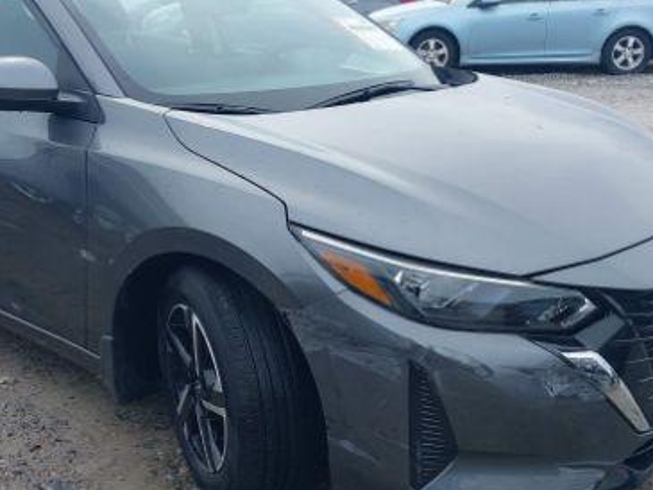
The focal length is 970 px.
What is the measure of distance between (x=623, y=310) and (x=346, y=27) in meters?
1.92

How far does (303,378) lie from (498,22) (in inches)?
431

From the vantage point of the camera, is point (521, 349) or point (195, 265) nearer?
point (521, 349)

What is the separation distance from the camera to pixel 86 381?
3672mm

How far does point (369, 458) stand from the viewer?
7.95 feet

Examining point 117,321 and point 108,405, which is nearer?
point 117,321

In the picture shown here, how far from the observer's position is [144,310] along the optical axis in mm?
3017

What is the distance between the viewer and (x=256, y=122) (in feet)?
9.35

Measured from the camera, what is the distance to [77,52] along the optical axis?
122 inches

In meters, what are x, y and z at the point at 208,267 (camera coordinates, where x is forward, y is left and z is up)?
(2.70, 0.33, -0.06)

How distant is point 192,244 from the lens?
2634 mm

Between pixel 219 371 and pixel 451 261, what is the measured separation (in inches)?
28.8

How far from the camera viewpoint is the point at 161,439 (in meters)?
3.28

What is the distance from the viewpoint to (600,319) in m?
2.35

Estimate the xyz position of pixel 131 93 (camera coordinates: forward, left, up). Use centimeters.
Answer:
(298, 60, 47)

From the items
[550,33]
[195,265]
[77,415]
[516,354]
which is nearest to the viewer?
[516,354]

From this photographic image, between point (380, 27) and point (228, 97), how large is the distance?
134 centimetres

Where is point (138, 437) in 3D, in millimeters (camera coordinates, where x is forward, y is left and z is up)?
(3284, 644, -660)

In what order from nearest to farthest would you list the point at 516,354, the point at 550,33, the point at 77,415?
the point at 516,354
the point at 77,415
the point at 550,33

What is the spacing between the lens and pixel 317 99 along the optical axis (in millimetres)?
3157

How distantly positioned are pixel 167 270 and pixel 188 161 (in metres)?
0.35

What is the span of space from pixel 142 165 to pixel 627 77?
37.4 ft

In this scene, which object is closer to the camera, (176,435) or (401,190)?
(401,190)
